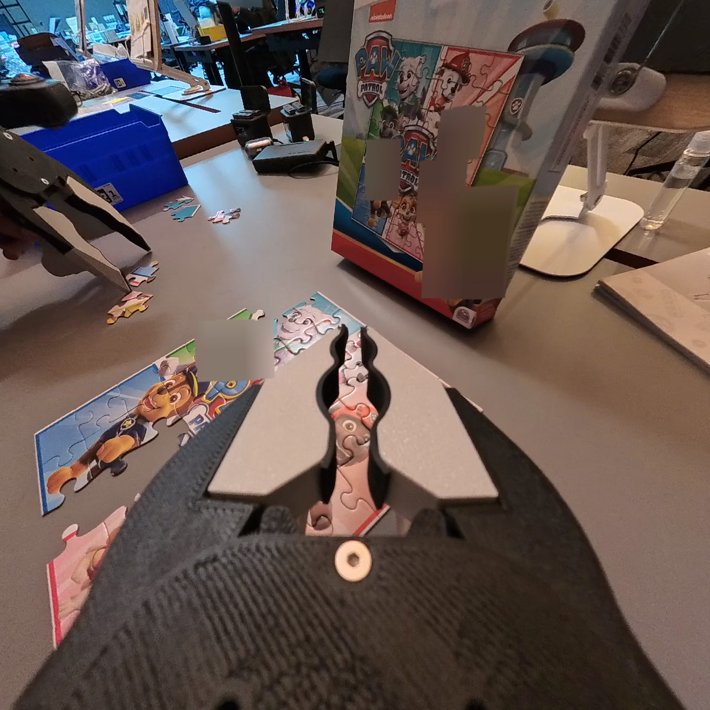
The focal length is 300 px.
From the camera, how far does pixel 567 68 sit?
0.147m

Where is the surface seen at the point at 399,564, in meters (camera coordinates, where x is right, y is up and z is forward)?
(0.007, -0.035, 0.049)

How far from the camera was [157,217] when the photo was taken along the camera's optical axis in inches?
18.99

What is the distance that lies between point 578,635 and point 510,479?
0.028 meters

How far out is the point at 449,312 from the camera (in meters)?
0.241

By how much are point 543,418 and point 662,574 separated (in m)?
0.085

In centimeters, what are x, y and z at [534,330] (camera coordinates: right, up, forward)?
(14.5, 2.0, 24.1)

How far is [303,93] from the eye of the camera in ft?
2.002

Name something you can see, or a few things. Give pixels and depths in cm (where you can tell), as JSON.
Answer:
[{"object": "assembled puzzle", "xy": [115, 418], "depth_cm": 24.1}, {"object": "puzzle box", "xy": [434, 161]}, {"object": "blue bin", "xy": [111, 154], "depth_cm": 46.4}, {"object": "clear bottle", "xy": [676, 180]}]

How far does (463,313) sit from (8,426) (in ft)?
1.273

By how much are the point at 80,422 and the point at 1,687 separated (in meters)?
0.154

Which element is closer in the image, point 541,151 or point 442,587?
point 442,587

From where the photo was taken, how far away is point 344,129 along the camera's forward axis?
0.862 feet

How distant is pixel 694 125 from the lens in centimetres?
16.1

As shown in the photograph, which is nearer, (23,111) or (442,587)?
(442,587)

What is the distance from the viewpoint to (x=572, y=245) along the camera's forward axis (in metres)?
0.295

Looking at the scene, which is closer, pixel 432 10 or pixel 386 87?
pixel 432 10

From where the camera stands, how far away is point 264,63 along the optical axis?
3356 millimetres
